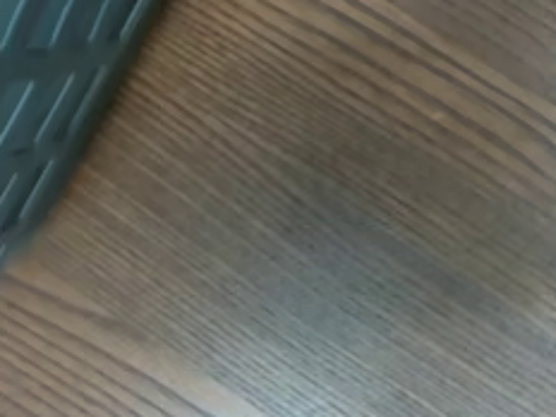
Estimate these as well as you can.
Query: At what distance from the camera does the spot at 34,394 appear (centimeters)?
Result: The z-distance from the camera to the spot at 34,394 is 35 centimeters.
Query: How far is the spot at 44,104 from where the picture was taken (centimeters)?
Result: From where the picture was taken, the spot at 44,104 is about 26 centimeters away.
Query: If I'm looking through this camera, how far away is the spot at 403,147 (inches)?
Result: The spot at 403,147 lies at roughly 11 inches from the camera.
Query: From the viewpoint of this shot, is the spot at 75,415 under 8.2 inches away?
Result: No
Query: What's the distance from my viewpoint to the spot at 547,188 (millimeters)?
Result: The spot at 547,188 appears at a camera distance of 265 millimeters.
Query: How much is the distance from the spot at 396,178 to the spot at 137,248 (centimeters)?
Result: The straight-line distance between the spot at 396,178 and the spot at 137,248 is 11 centimeters.
